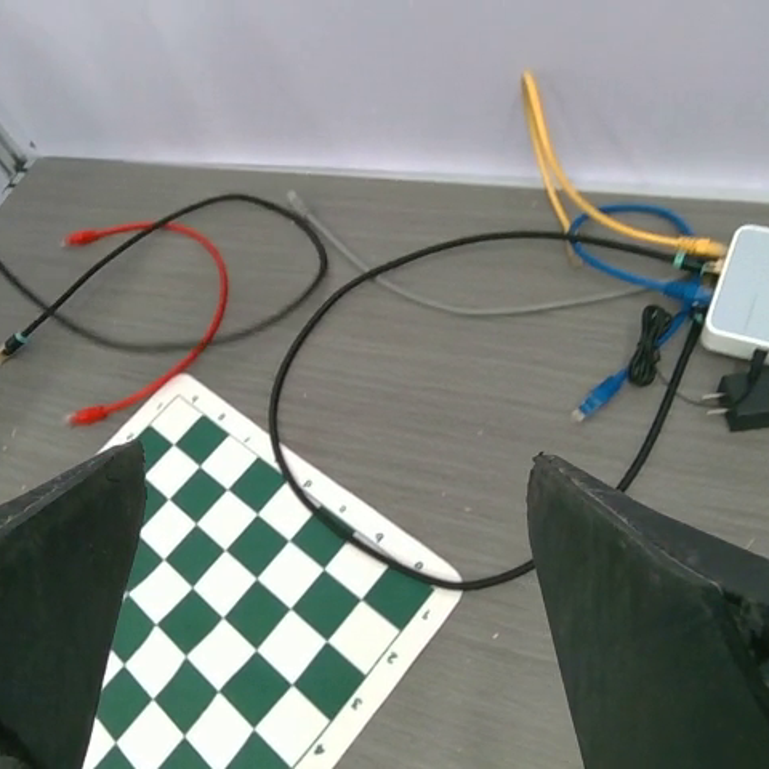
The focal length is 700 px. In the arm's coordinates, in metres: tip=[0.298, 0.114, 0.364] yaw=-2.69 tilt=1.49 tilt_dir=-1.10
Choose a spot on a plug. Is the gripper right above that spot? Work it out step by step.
Plug: at (764, 396)
Going straight down, the gripper lands at: (486, 728)
Error right in the picture ≈ 0.215 m
Error up in the picture ≈ 0.193 m
Picture right, in the arm's axes = (cos(yaw), sin(yaw)) = (cos(-2.69), sin(-2.69)) = (-0.900, -0.436)
Picture up, in the arm's axes = (-sin(yaw), cos(yaw)) = (0.436, -0.900)
Move = error right × picture right + error up × picture up = 0.215 × (-0.900, -0.436) + 0.193 × (0.436, -0.900) = (-0.109, -0.267) m
New position = tip + move = (0.298, 0.114) + (-0.109, -0.267) = (0.189, -0.153) m
Distance to move = √((-0.109)² + (-0.267)²) = 0.288 m
Lined up (within 0.02 m)? 0.288 ≥ 0.02, so no
